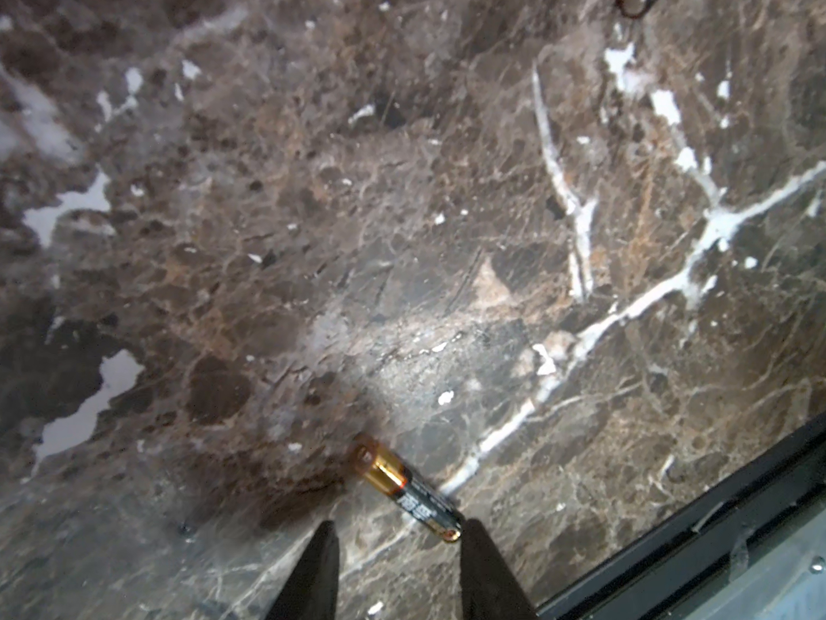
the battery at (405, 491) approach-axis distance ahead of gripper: 0.8 in
